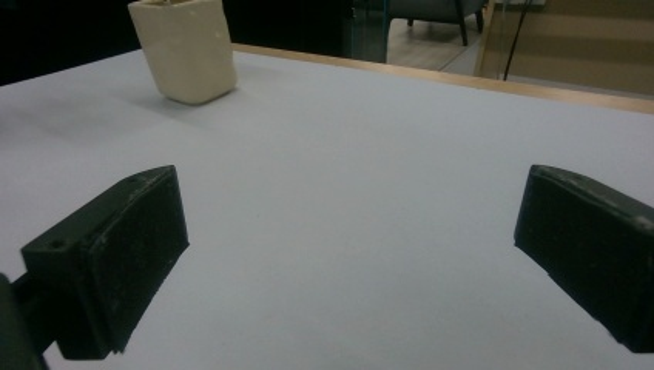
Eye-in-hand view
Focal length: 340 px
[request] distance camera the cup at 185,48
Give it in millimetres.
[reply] The depth is 359 millimetres.
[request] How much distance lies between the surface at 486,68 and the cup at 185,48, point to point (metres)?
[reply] Somewhere around 1.481 metres.
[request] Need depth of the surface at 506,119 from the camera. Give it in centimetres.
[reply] It's about 33.2 centimetres away.
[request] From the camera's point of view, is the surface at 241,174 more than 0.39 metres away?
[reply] No.
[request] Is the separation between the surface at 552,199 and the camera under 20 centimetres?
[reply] Yes.
